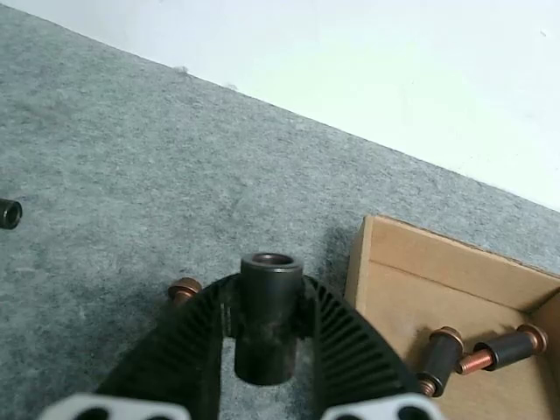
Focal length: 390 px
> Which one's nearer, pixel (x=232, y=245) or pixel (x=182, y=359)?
Pixel (x=182, y=359)
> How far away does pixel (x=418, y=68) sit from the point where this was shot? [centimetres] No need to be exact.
40 cm
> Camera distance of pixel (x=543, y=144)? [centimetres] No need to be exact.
41 cm
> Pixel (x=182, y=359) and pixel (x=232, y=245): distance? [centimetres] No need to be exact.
19 cm
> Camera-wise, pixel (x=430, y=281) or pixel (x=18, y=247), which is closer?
Pixel (x=18, y=247)
